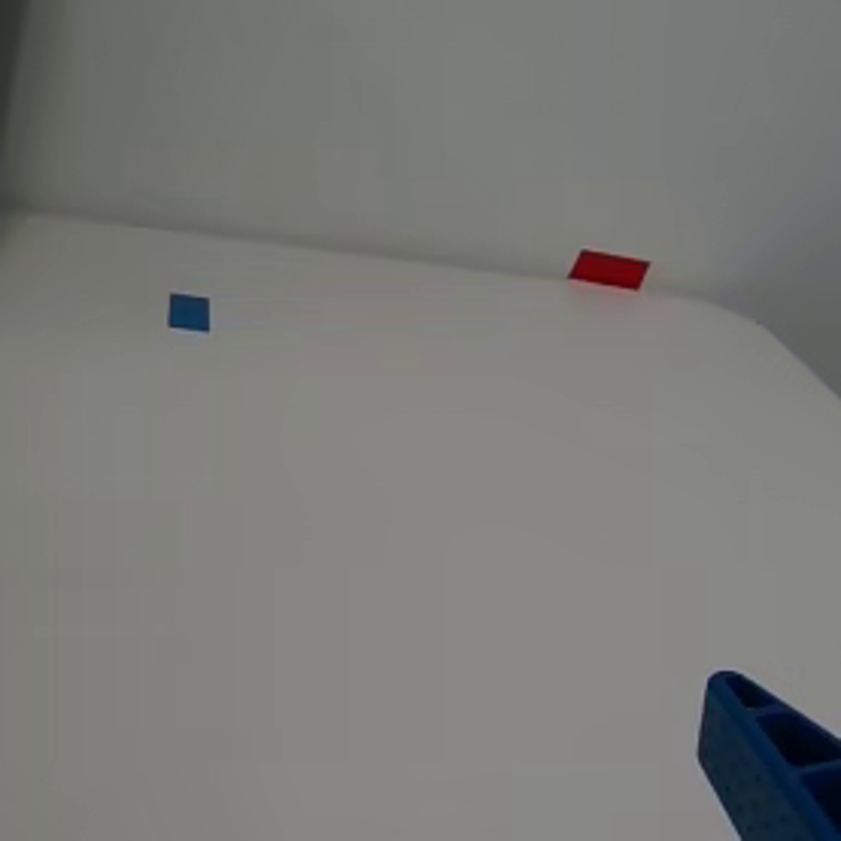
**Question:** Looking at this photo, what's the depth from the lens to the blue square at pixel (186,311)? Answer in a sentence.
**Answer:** Looking through the camera, the blue square at pixel (186,311) is about 22.0 inches away.

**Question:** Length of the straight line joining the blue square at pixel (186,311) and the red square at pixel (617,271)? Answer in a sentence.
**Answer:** The distance from the blue square at pixel (186,311) to the red square at pixel (617,271) is 10.9 inches.

